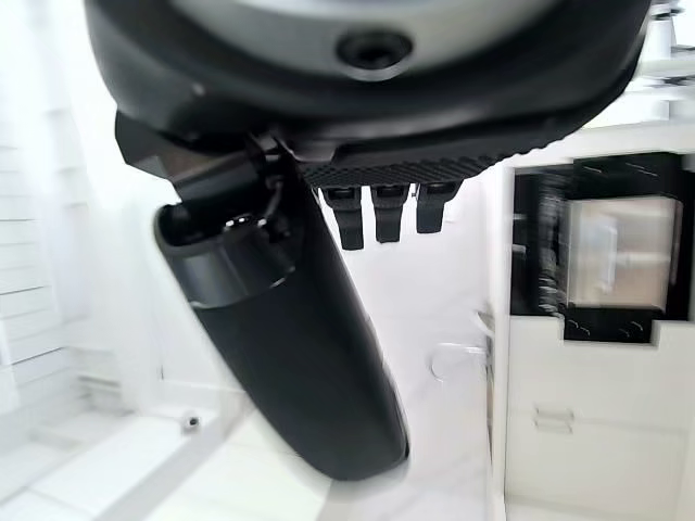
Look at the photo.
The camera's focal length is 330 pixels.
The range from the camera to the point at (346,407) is 0.079 meters.
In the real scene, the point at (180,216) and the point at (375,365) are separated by 0.054 meters, point to point.
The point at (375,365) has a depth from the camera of 0.080 meters.
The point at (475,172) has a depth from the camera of 0.080 meters.
